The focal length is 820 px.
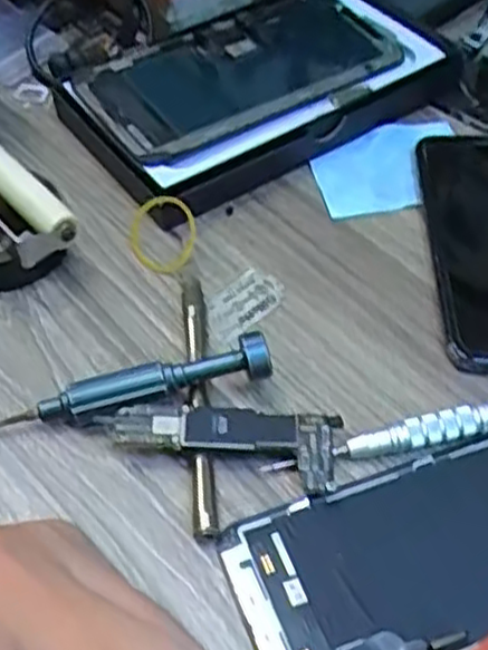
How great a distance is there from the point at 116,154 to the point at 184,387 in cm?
13.2

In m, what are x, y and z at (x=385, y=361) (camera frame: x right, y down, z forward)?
(0.055, 0.014, 0.314)

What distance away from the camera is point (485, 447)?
28.6 cm

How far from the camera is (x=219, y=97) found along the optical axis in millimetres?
406

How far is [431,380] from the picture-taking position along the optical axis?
1.013 ft

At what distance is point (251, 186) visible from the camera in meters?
0.365

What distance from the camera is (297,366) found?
0.307 metres

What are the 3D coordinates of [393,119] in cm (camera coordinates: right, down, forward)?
(7.1, -9.7, 39.6)

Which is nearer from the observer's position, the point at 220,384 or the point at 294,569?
the point at 294,569

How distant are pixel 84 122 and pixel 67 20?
0.256 feet

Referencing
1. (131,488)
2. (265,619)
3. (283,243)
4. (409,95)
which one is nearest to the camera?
(265,619)

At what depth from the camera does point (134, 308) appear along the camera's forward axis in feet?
1.081

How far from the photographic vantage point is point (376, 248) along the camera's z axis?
347mm

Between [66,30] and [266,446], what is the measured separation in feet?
0.873

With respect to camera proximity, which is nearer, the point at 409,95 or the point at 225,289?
the point at 225,289

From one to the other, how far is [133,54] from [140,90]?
18 millimetres

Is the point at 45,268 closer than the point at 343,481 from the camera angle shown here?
No

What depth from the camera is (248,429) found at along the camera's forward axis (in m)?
0.278

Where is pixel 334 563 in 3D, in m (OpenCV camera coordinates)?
(0.029, 0.077, 0.258)

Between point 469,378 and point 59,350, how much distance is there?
0.514 ft

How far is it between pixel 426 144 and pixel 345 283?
0.089m

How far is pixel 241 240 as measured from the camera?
0.355 meters

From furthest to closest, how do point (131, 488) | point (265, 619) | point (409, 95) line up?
point (409, 95) → point (131, 488) → point (265, 619)
